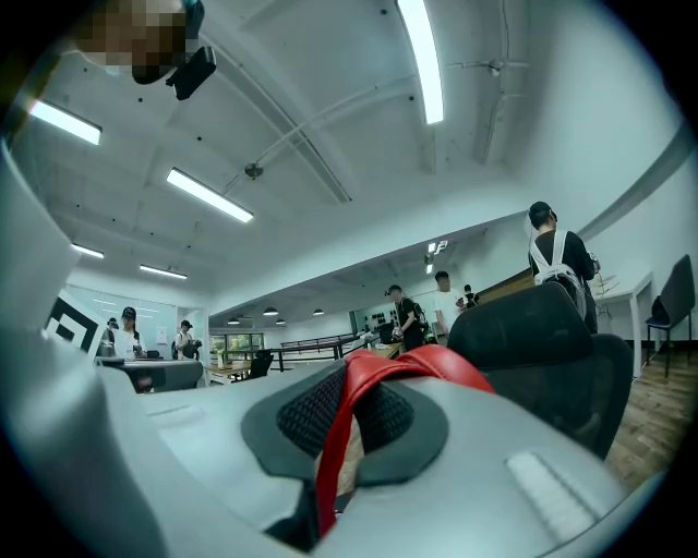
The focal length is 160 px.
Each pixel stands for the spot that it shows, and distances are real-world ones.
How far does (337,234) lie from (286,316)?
3779mm

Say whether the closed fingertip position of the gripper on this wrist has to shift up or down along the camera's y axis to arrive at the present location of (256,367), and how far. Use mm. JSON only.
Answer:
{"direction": "down", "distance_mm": 1411}

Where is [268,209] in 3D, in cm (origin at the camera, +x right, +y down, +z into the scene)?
(-155.2, -137.6, 292.5)

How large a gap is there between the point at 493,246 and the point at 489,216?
2.054 m

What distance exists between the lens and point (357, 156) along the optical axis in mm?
2159

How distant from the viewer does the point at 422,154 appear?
215.9 cm

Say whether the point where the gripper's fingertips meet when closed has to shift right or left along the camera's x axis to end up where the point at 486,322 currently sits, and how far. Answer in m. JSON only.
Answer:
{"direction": "right", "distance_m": 0.364}

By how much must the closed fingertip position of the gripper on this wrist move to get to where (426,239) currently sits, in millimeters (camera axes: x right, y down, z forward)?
(1150, -640, 2117)

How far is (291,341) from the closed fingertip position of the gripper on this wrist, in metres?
5.932

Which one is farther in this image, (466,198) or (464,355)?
(466,198)

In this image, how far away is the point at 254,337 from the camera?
16.977 ft

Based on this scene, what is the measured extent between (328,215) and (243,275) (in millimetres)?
2726

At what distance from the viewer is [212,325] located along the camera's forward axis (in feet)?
16.003

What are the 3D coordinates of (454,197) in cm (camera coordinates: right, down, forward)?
(164.8, -127.3, 215.2)

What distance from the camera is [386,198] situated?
2640 millimetres

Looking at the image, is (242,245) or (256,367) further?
(242,245)

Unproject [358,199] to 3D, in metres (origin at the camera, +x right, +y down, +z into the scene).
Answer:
(0.190, -1.474, 2.871)

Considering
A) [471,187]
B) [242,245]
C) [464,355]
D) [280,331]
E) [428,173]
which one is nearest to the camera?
[464,355]

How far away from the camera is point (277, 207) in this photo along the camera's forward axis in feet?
9.606

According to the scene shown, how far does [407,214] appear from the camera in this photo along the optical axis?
243.2 cm

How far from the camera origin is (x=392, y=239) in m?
2.452

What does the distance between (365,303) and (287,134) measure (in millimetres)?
4401

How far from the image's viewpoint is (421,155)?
7.150ft

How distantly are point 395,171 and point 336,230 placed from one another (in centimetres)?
147.7

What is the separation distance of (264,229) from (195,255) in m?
2.552

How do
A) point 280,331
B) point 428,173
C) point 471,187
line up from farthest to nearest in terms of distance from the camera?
point 280,331
point 428,173
point 471,187

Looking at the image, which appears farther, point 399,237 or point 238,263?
point 238,263
